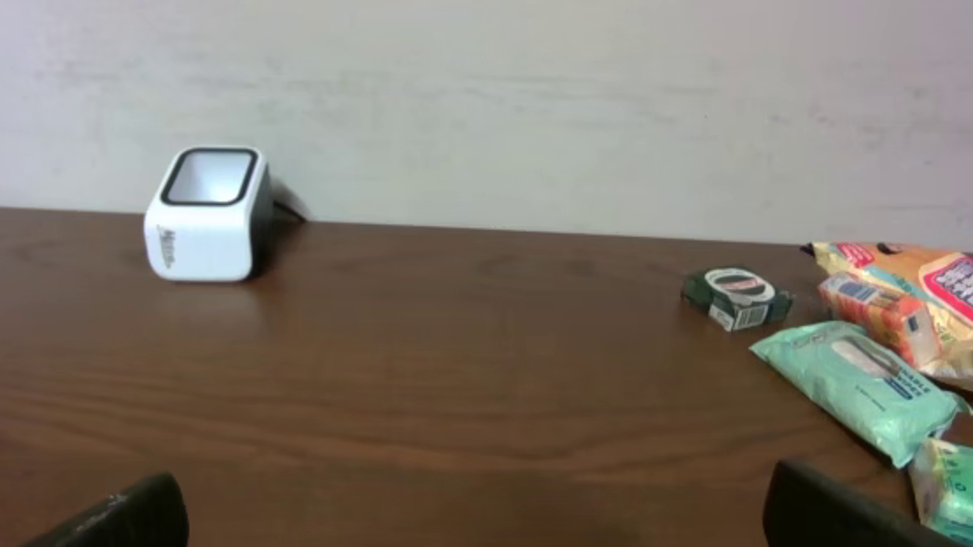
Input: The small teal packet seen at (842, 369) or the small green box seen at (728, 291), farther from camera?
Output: small green box
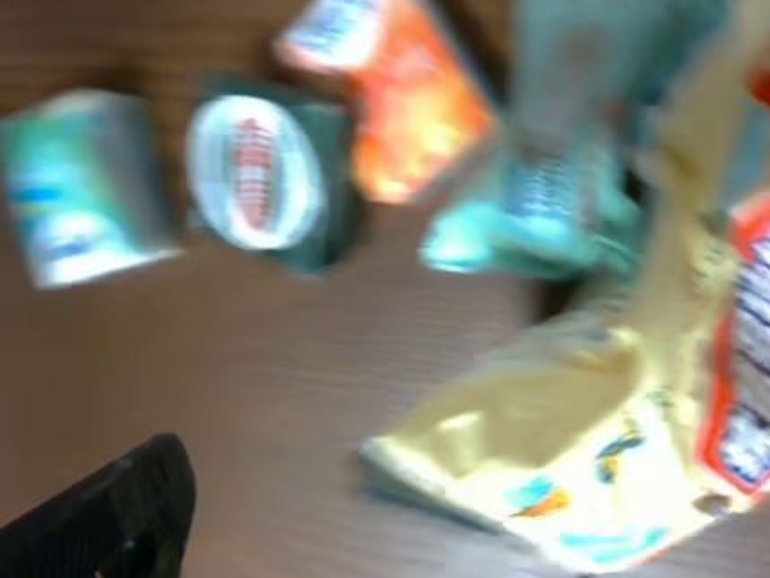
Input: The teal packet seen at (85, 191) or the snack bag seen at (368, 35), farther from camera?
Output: teal packet
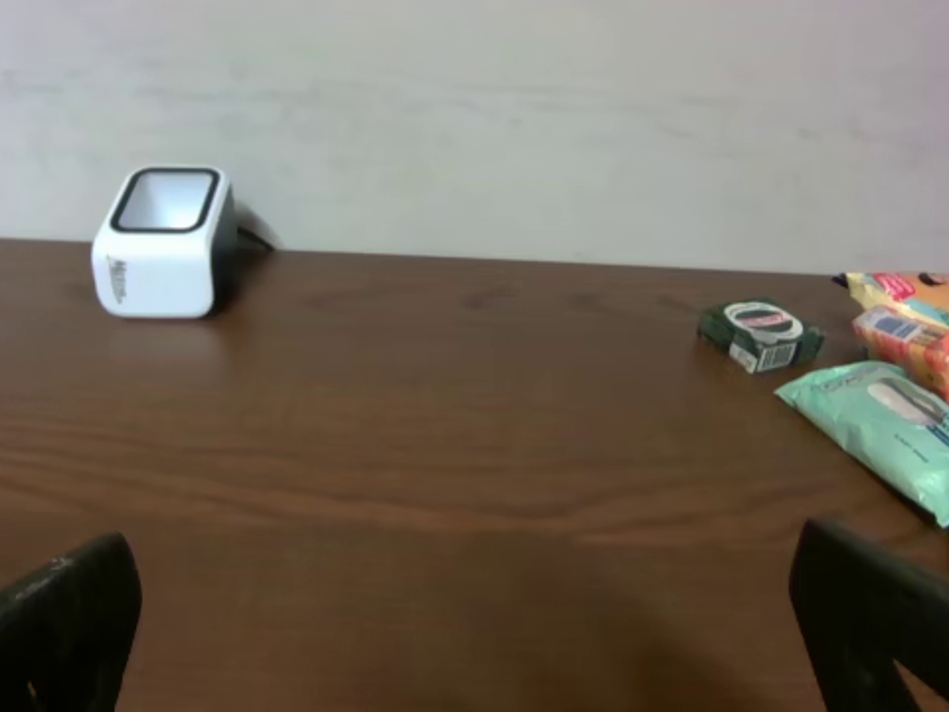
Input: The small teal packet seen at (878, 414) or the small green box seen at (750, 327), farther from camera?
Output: small green box
